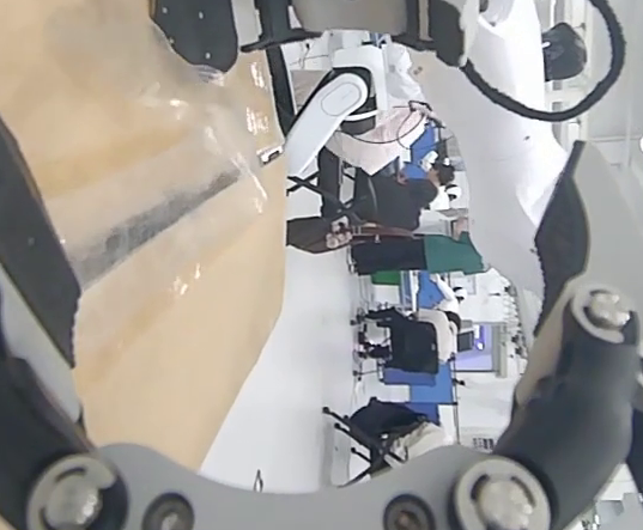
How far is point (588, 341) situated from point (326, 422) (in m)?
4.963

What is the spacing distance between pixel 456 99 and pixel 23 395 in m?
0.325

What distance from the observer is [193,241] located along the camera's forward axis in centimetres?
25.3

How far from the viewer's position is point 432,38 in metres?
0.192

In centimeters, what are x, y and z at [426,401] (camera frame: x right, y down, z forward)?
(105.2, 133.7, 629.7)

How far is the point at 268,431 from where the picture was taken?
3.466m

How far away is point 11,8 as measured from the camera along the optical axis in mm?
140

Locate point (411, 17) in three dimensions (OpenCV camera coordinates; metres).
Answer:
(0.038, -0.101, 0.224)

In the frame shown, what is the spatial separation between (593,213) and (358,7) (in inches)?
6.78

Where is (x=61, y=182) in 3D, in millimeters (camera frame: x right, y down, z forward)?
(-77, -23, 164)

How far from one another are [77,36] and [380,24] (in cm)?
12.9

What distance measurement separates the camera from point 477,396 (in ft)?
23.181

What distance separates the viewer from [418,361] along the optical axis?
20.399 feet

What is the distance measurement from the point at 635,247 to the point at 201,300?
20.1 cm

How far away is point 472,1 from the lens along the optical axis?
0.189 m

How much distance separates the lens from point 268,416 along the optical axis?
3.477 metres

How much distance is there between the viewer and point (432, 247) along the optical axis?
5662 millimetres
